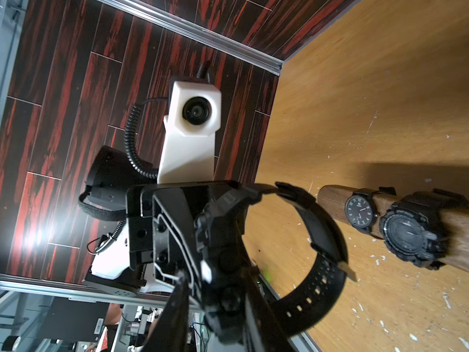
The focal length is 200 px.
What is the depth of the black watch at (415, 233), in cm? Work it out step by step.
Real span ≈ 7.8 cm
Endpoints: (404, 261), (434, 189)
Span in pixels = √((434 - 404)² + (261 - 189)²) = 78 px
Depth = focal length · real span / span in pixels = 200 · 7.8 / 78 = 20.0 cm
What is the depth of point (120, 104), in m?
0.764
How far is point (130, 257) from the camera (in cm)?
15.6
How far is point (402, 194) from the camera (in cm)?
29.8
